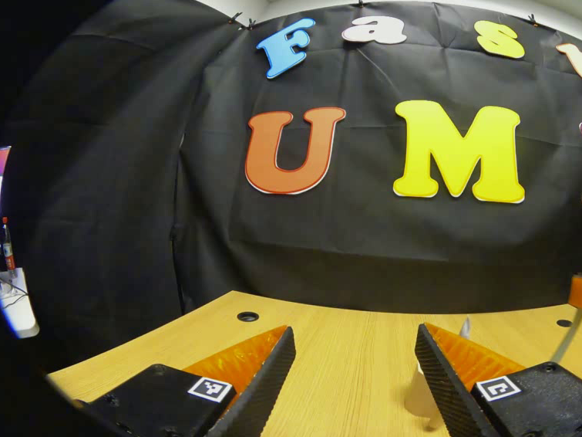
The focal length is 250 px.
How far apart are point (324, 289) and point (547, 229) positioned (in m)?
0.63

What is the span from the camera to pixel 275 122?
2.137ft

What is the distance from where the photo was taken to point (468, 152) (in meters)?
0.46

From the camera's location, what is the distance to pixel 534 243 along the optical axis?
38.8 cm

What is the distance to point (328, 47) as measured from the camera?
0.61 m

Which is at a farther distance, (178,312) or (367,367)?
(178,312)

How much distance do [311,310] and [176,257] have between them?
44.5cm

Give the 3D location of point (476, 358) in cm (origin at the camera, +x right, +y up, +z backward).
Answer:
(7.8, -7.3, -7.0)

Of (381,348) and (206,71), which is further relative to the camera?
(206,71)

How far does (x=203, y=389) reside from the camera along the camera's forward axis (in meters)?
0.07

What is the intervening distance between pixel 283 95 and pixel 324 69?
0.506ft

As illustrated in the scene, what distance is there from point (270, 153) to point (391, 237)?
1.322ft

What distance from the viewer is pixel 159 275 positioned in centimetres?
64.8

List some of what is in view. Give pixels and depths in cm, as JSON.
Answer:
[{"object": "desktop", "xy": [347, 362], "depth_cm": 32.1}]

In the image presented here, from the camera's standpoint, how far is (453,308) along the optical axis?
18.82 inches

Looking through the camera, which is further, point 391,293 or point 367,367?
point 391,293

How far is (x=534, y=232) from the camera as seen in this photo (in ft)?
1.27

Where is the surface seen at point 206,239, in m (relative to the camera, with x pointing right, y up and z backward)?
(-0.255, -0.067, -0.702)
